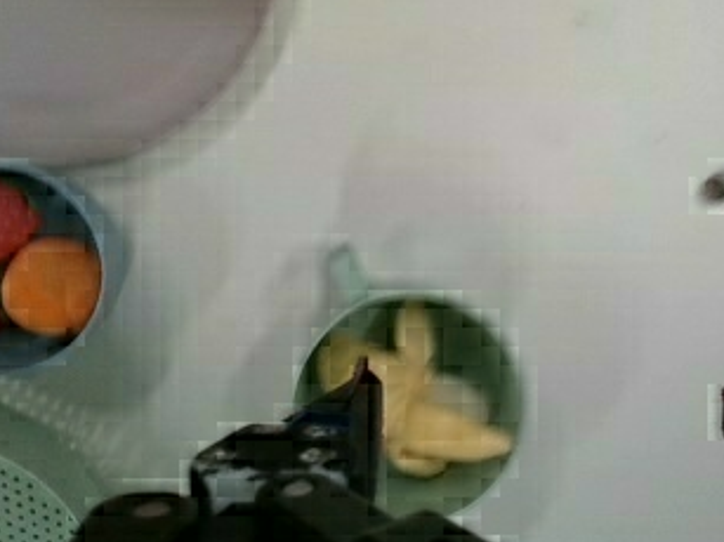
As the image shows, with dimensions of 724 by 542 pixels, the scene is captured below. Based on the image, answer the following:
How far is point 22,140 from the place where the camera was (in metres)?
0.426

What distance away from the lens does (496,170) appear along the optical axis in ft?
1.372

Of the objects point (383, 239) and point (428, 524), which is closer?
point (428, 524)

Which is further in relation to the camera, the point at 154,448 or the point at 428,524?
the point at 154,448

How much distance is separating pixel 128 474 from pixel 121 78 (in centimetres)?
23.1

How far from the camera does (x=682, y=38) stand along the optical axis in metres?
0.407

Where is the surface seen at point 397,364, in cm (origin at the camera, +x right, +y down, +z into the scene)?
(1.9, 5.2, 40.3)

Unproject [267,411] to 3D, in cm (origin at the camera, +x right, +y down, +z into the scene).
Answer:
(-5.5, 8.2, 43.4)

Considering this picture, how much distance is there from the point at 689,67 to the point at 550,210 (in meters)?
0.113

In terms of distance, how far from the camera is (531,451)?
40.9 centimetres

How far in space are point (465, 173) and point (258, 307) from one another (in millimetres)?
146

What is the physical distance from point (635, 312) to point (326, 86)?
22.1 cm

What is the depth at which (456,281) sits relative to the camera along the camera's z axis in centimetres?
41.9

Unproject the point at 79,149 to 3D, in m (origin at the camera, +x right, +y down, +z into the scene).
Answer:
(-0.162, -0.070, 0.430)

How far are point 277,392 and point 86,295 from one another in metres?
0.118

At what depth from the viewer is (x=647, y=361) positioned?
400 millimetres

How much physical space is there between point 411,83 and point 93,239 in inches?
7.88

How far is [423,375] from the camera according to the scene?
1.337 ft

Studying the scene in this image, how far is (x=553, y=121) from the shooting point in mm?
414

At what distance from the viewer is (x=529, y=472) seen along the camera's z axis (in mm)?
409

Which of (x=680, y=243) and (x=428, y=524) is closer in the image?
(x=428, y=524)
